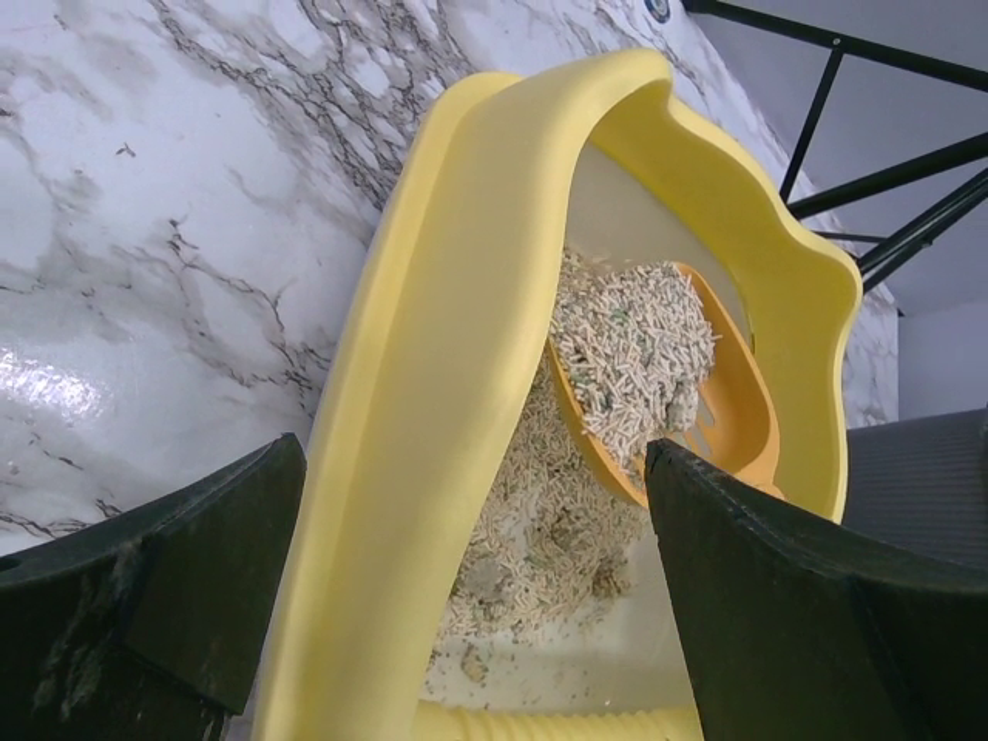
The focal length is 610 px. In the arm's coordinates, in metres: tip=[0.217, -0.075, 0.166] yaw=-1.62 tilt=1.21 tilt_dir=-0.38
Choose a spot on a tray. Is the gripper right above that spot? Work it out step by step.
Tray: pixel (440, 309)
Where the gripper would land: (330, 469)
Gap right in the picture ≈ 0.028 m
Gap up in the picture ≈ 0.057 m
Picture right, in the arm's axes = (cos(yaw), sin(yaw)) = (cos(-1.62), sin(-1.62)) = (-0.049, -0.999)
Picture up, in the arm's axes = (-sin(yaw), cos(yaw)) = (0.999, -0.049)
Move = gap right × picture right + gap up × picture up = 0.028 × (-0.049, -0.999) + 0.057 × (0.999, -0.049) = (0.056, -0.031) m
Target = tip + move = (0.217, -0.075) + (0.056, -0.031) = (0.273, -0.106) m
Distance to move = √(0.056² + (-0.031)²) = 0.064 m
Lined up (within 0.02 m)? 0.064 ≥ 0.02, so no
